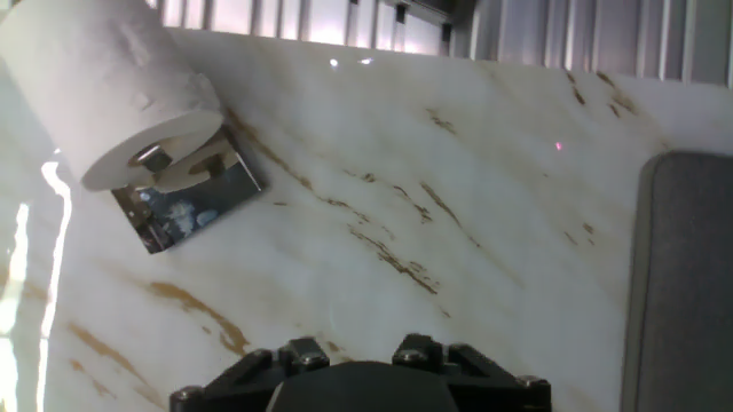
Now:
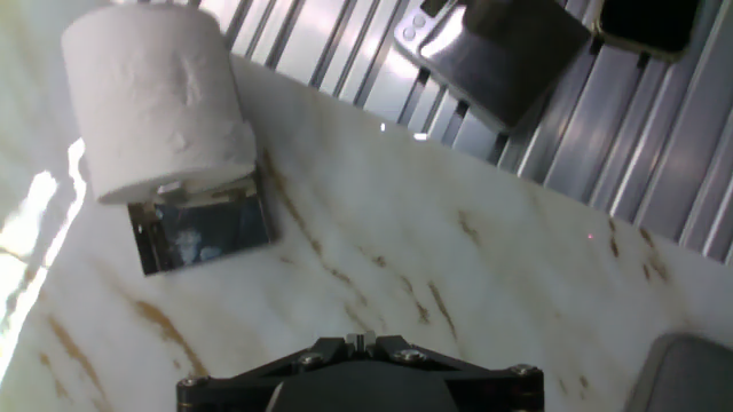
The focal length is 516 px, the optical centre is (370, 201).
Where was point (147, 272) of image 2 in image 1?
[152, 253]
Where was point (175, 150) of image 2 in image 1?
[140, 108]
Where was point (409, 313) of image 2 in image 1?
[410, 216]
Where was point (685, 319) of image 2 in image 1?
[662, 143]
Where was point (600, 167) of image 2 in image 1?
[545, 28]
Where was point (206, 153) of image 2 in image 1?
[171, 106]
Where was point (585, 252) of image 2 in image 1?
[554, 110]
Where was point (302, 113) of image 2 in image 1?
[252, 61]
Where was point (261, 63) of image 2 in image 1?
[196, 28]
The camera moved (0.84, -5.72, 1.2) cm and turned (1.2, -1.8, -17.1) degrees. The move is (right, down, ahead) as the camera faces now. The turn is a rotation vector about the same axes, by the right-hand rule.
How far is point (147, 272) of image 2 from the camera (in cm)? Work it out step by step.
Match in image 1: (152, 253)
Lens distortion: small
Corrected for the turn = (152, 253) rotated by (-1.2, 1.8, 17.1) degrees = (163, 200)
Parallax in y = 200 − 272 = -72 px
Pixels from centre = 200 − 201 = -1 px
Depth = (focal length × move down − pixels from centre × move ahead) / parallax = (516 × (-5.72) − (-1) × 1.2) / (-72) = (-2951.52 − (-1.2)) / (-72) = -2950.32 / (-72) = 41.0 cm
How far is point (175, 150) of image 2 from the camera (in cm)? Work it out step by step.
Match in image 1: (140, 108)
Lens distortion: small
Corrected for the turn = (140, 108) rotated by (-1.2, 1.8, 17.1) degrees = (195, 60)
Parallax in y = 60 − 150 = -90 px
Pixels from centre = 60 − 201 = -141 px
Depth = (focal length × move down − pixels from centre × move ahead) / parallax = (516 × (-5.72) − (-141) × 1.2) / (-90) = (-2951.52 − (-169.2)) / (-90) = -2782.32 / (-90) = 30.9 cm
